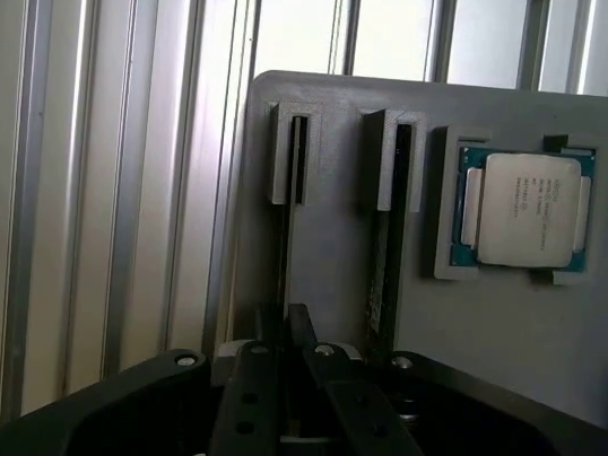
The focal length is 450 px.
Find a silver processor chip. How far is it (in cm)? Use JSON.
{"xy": [531, 191], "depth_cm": 16.2}
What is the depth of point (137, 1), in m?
0.175
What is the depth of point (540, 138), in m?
0.175
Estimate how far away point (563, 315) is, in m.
0.180
